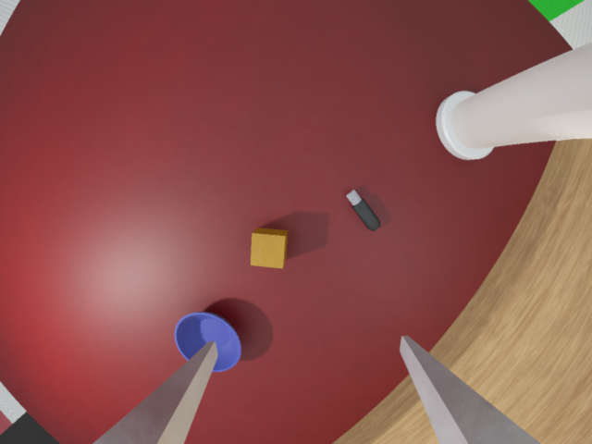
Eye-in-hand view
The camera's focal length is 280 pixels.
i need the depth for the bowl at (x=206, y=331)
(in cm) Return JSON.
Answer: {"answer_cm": 36.9}
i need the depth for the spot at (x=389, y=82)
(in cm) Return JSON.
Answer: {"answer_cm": 31.5}
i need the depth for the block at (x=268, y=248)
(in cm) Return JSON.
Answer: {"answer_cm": 31.3}
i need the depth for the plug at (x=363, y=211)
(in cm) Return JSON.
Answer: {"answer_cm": 32.7}
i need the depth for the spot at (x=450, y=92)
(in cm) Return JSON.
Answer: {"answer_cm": 31.1}
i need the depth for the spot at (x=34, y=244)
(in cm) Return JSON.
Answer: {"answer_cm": 37.6}
